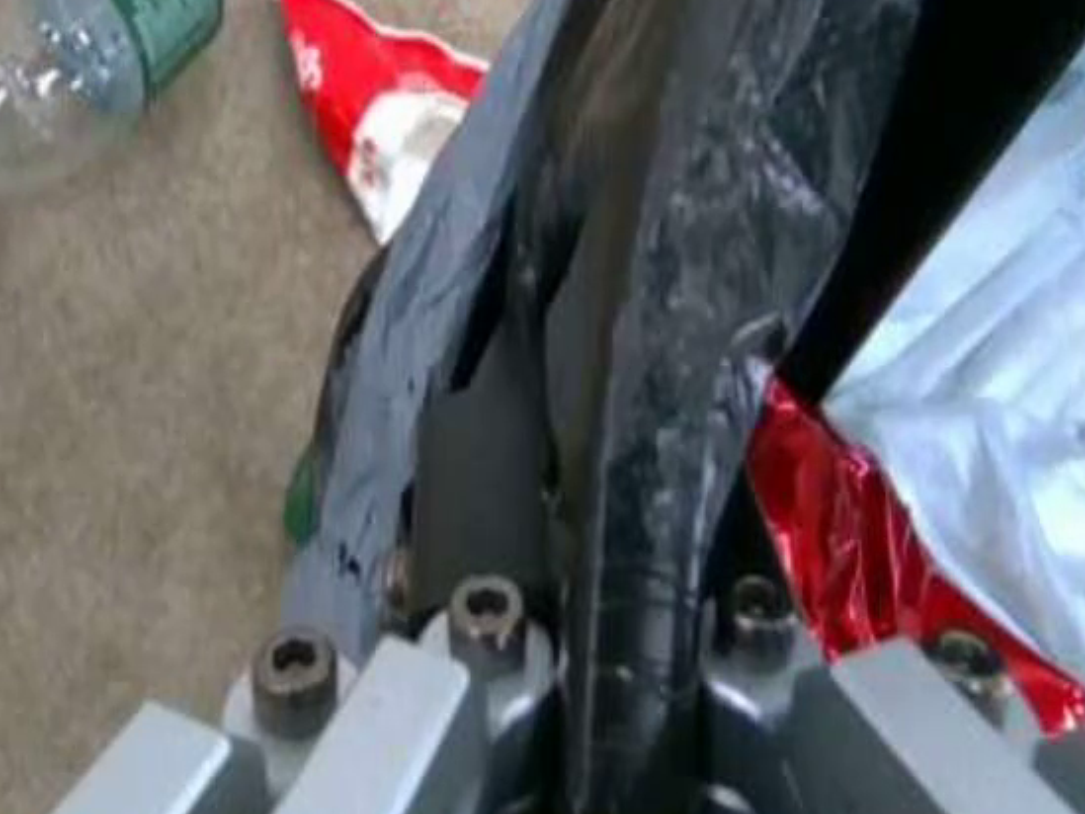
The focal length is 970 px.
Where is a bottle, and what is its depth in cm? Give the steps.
Pixel: (125, 2)
Endpoints: (2, 18), (133, 129)
Apparent size = √((133 − 2)² + (129 − 18)²) = 172 px
Physical size ≈ 7.0 cm
Depth = focal length × physical size / apparent size = 970 × 7.0 / 172 = 39.5 cm
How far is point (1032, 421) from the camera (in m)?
0.204
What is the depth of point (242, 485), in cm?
43.6
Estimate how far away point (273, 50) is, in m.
0.507
